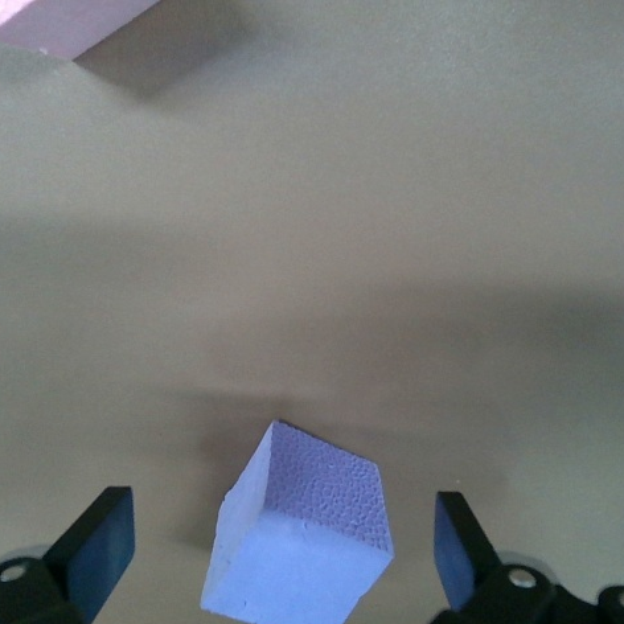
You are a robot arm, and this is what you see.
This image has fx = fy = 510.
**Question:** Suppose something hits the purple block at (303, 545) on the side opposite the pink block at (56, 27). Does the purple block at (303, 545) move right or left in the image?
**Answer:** left

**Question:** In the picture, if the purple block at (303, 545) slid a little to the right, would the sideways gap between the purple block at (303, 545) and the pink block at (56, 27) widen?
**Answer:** yes

